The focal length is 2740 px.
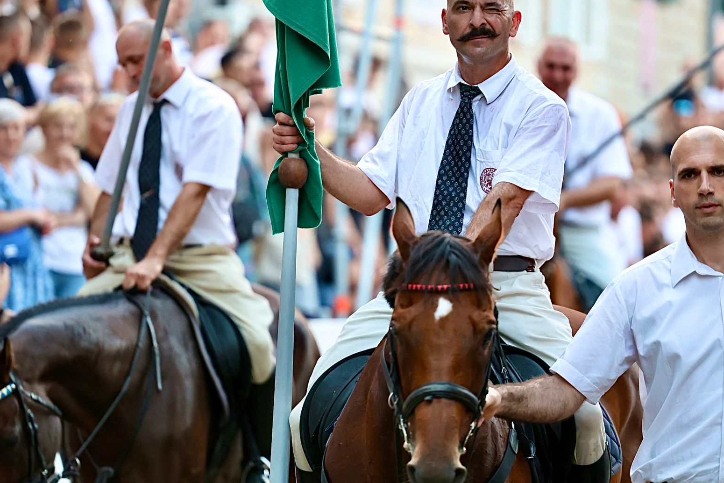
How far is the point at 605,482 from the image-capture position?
31.8 ft

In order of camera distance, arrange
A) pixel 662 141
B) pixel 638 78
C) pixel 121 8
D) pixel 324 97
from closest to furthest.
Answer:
pixel 121 8 < pixel 324 97 < pixel 662 141 < pixel 638 78

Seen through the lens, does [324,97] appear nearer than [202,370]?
No

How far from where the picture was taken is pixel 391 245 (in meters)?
28.7

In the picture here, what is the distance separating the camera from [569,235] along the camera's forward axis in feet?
64.2

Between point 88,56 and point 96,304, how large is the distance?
9787mm

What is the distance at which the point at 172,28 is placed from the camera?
2471 centimetres

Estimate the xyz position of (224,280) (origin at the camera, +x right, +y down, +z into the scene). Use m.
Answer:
(-0.70, 0.20, 13.93)

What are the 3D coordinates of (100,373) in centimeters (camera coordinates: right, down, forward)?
(-118, 60, 1243)

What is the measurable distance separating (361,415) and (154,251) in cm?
460

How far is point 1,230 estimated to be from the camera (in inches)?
694

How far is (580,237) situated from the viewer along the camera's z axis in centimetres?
1954

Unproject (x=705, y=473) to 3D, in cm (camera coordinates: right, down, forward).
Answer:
(104, 70, 828)

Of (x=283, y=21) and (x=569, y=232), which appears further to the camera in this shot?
(x=569, y=232)

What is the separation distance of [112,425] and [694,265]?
4.67 m

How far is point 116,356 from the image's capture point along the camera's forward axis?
41.2ft

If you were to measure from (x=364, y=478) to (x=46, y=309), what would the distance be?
4.13 meters

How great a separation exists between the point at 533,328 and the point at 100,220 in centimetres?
527

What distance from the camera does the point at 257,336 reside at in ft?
44.9

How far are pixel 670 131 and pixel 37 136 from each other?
65.4ft

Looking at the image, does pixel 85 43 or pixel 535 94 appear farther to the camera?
pixel 85 43

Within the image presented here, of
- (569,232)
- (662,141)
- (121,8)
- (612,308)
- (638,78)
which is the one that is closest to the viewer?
(612,308)

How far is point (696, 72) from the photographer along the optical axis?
62.5 ft
